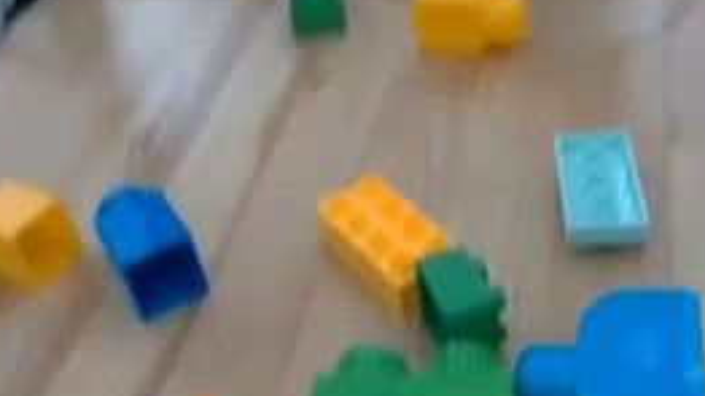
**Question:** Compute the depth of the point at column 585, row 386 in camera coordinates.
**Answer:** 26.0cm.

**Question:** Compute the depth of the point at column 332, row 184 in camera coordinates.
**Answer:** 41.0cm.

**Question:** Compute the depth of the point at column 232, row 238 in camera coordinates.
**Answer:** 39.1cm.

